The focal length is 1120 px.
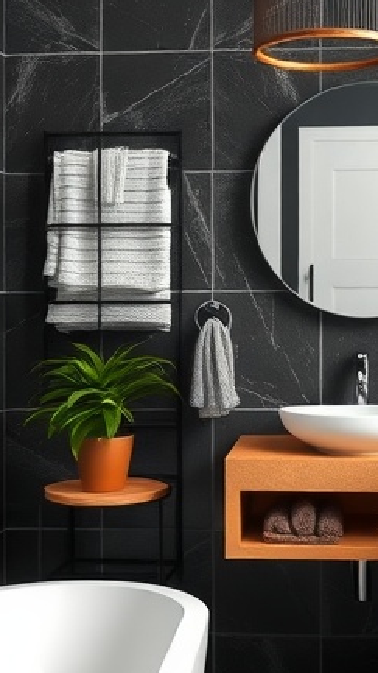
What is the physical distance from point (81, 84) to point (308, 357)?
3.83 ft

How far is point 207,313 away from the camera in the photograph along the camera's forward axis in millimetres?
3657

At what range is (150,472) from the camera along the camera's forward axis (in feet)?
12.1

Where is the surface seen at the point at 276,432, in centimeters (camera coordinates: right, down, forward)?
(28, 31, 362)

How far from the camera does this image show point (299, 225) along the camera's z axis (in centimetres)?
359

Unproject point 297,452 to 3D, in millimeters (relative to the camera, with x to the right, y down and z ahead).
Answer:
(314, 333, 3201)

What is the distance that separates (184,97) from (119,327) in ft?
2.57

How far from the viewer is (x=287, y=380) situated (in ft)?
11.9

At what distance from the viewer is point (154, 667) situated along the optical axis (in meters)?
2.65

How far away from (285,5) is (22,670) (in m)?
1.77

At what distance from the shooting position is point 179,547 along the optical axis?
3642 mm

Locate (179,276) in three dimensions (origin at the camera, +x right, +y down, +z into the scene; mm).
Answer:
(-29, -196, 3666)

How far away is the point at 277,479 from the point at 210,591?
2.57 ft

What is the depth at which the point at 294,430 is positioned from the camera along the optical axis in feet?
10.3

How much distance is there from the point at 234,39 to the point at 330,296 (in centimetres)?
90

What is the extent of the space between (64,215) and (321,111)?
0.89 m

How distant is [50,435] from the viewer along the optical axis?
3.36m

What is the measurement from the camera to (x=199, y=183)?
3.65m
